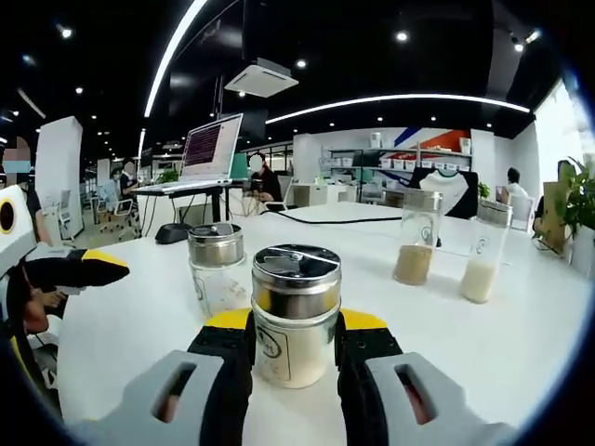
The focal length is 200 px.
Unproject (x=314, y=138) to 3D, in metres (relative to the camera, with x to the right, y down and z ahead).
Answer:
(0.573, -2.519, 5.496)

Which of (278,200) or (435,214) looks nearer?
(435,214)

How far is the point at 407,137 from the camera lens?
424.3 centimetres

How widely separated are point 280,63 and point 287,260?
3619 millimetres

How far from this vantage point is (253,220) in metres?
0.57

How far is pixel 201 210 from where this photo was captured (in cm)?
187.9

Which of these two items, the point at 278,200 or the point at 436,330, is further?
the point at 278,200

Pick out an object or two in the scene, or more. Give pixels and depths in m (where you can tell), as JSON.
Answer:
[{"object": "white counter", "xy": [483, 344]}, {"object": "shiny metal shaker lid", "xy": [296, 316], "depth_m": 0.079}, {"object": "black cable", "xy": [344, 221]}, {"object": "stand", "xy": [214, 185], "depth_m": 0.554}]

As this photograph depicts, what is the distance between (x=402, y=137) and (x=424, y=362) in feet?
18.49

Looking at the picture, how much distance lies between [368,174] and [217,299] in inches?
149.69

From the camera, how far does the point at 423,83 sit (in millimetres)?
2394

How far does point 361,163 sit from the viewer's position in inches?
138.90

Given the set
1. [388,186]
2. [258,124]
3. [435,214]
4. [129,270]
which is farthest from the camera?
[388,186]

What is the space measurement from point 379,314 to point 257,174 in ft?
7.85

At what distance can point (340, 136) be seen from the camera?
519.7 centimetres

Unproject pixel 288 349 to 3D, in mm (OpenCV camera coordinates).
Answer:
(-3, 64, 84)

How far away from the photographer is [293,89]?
11.779 ft

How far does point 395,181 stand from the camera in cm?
451.2
